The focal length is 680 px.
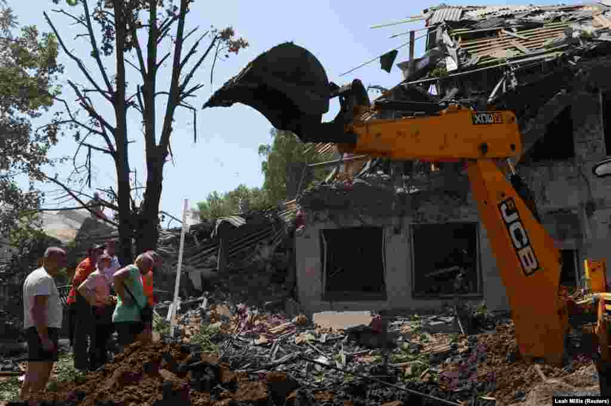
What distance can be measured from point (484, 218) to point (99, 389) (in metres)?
4.22

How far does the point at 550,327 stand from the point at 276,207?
42.0 feet

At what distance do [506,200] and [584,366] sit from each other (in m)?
1.82

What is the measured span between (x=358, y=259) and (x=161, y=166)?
18.1 feet

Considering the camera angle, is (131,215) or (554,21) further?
(554,21)

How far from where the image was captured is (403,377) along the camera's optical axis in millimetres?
9422

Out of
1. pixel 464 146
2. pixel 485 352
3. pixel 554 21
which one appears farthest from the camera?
pixel 554 21

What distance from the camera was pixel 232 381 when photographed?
6.90 m

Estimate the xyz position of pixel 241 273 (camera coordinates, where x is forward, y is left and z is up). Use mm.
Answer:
(18141, 1697, -1880)

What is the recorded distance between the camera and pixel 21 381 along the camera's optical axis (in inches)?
388

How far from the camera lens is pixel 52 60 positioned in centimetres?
1505

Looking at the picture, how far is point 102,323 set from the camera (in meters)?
9.57

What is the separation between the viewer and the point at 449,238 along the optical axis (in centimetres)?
1680

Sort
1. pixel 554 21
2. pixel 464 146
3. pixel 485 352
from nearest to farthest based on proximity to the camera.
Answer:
pixel 464 146, pixel 485 352, pixel 554 21

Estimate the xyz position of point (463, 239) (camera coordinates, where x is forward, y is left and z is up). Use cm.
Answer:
(1675, -391, -91)

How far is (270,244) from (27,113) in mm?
8771

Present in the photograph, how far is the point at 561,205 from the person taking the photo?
14992 mm

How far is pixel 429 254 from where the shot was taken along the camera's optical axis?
55.4 ft

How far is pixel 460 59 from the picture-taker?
16.5m

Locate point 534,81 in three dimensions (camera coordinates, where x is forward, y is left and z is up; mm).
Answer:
(14883, -5026, 2667)

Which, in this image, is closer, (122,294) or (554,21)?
(122,294)

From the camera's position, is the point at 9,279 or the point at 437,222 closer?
the point at 437,222

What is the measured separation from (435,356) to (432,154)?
197 inches
